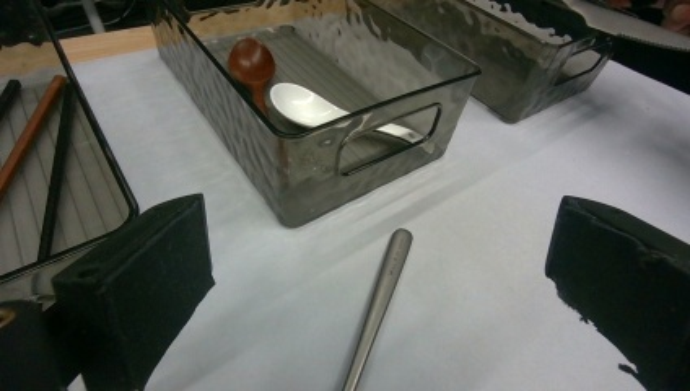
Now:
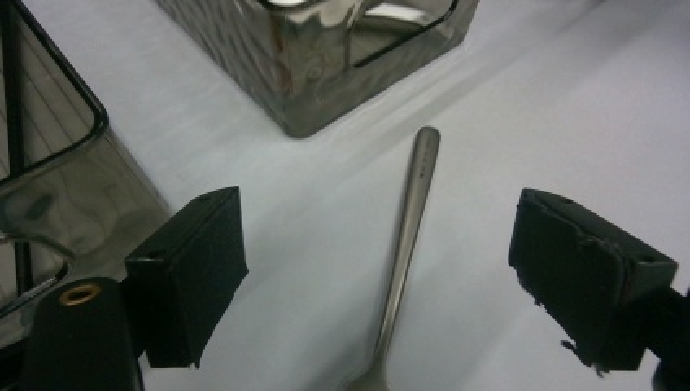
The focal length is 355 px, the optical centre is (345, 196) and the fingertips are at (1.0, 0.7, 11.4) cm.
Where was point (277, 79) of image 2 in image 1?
[276, 180]
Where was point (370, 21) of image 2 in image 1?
[367, 133]
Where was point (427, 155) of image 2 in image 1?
[398, 255]
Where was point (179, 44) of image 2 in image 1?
[203, 134]
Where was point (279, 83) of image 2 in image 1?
[277, 184]
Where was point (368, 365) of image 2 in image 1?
out of view
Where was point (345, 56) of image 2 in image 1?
[335, 167]
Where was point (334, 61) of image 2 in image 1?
[325, 171]
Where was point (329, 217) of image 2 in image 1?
[305, 302]
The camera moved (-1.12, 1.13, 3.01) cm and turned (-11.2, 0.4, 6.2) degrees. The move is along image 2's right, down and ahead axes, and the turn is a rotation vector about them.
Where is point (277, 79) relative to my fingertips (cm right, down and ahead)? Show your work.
In image 1: (276, 180)
Lens distortion: small
With the camera's turn undone = (276, 180) rotated by (11.2, -0.4, -6.2) degrees = (266, 117)
Parallax in y = 117 - 79 = 38 px
Pixels from centre = 117 - 196 = -79 px
Depth = (focal length * move down - pixels from centre * move ahead) / parallax = (355 * 1.13 - (-79) * 3.01) / 38 = (401.15 - (-237.79)) / 38 = 638.94 / 38 = 16.8 cm
Right of the camera = (x - centre x) * depth / focal length = (277 - 345) * 16.8 / 355 = -3.2 cm
Down from the camera = (y - centre y) * depth / focal length = (79 - 196) * 16.8 / 355 = -5.5 cm
Offset = (right, down, depth) - fingertips = (-3.2, -5.5, 16.8) - (1.0, 0.7, 11.4) = (-4.2, -6.2, 5.4) cm
Between the fingers? no
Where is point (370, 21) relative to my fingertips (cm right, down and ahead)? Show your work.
In image 1: (367, 133)
Lens distortion: small
With the camera's turn undone = (367, 133) rotated by (11.2, -0.4, -6.2) degrees = (354, 56)
Parallax in y = 56 - 21 = 35 px
Pixels from centre = 56 - 196 = -140 px
Depth = (focal length * move down - pixels from centre * move ahead) / parallax = (355 * 1.13 - (-140) * 3.01) / 35 = (401.15 - (-421.4)) / 35 = 822.55 / 35 = 23.5 cm
Right of the camera = (x - centre x) * depth / focal length = (370 - 345) * 23.5 / 355 = 1.7 cm
Down from the camera = (y - centre y) * depth / focal length = (21 - 196) * 23.5 / 355 = -11.6 cm
Offset = (right, down, depth) - fingertips = (1.7, -11.6, 23.5) - (1.0, 0.7, 11.4) = (0.7, -12.3, 12.1) cm
Between the fingers? no
